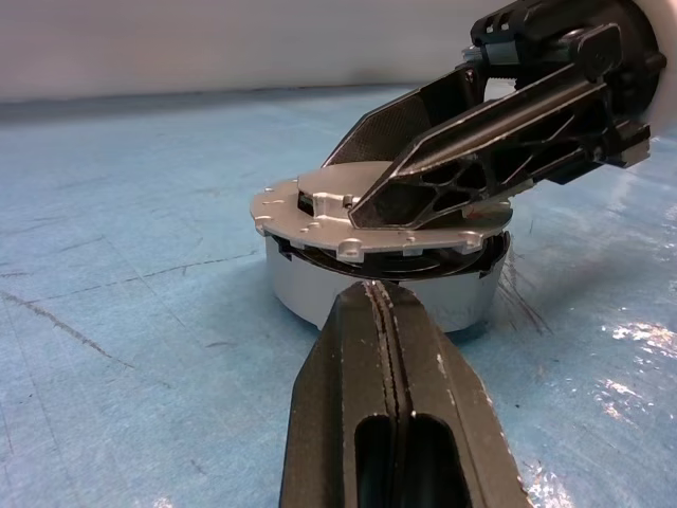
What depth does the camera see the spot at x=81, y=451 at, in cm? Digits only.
11.3

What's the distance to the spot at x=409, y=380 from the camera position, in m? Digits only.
0.066

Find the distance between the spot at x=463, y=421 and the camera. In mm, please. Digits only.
60

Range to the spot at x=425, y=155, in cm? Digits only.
11.6

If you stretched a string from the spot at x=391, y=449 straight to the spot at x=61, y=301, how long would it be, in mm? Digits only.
158

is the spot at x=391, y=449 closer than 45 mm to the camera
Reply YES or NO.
NO

